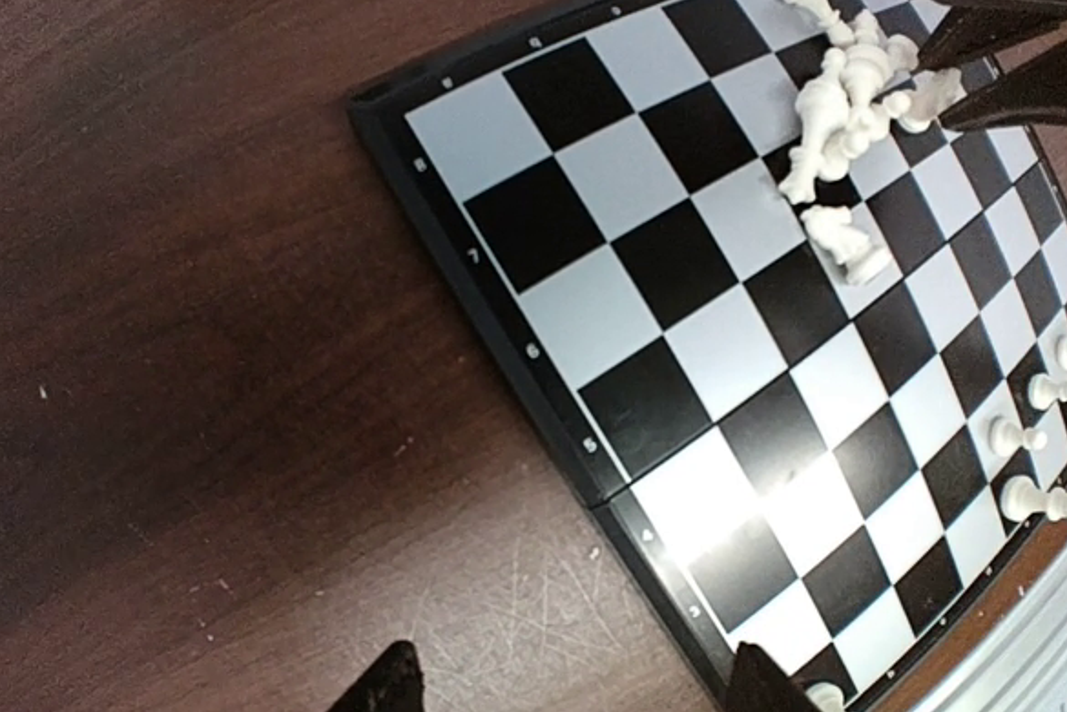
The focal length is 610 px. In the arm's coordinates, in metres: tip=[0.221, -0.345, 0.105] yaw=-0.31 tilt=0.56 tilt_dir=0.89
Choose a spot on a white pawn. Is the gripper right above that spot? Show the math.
White pawn: pixel (1005, 435)
Going straight down, the gripper lands at: (510, 552)
Gap right in the image ~ 0.195 m
Gap up in the image ~ 0.032 m
Image right, in the arm's axes = (cos(yaw), sin(yaw)) = (cos(-0.31), sin(-0.31)) = (0.952, -0.305)
Image up, in the arm's axes = (-sin(yaw), cos(yaw)) = (0.305, 0.952)
Move = gap right * image right + gap up * image up = 0.195 * (0.952, -0.305) + 0.032 * (0.305, 0.952) = (0.195, -0.029) m
New position = tip + move = (0.221, -0.345) + (0.195, -0.029) = (0.416, -0.374) m
Distance to move = sqrt(0.195**2 + (-0.029)**2) = 0.197 m
Lined up (within 0.02 m)? 0.197 >= 0.02, so no
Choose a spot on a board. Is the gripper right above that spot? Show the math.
Board: pixel (766, 426)
Going straight down, the gripper lands at: (510, 552)
Gap right in the image ~ 0.079 m
Gap up in the image ~ 0.040 m
Image right, in the arm's axes = (cos(yaw), sin(yaw)) = (cos(-0.31), sin(-0.31)) = (0.952, -0.305)
Image up, in the arm's axes = (-sin(yaw), cos(yaw)) = (0.305, 0.952)
Move = gap right * image right + gap up * image up = 0.079 * (0.952, -0.305) + 0.040 * (0.305, 0.952) = (0.087, 0.014) m
New position = tip + move = (0.221, -0.345) + (0.087, 0.014) = (0.308, -0.331) m
Distance to move = sqrt(0.087**2 + 0.014**2) = 0.088 m
Lined up (within 0.02 m)? 0.088 >= 0.02, so no
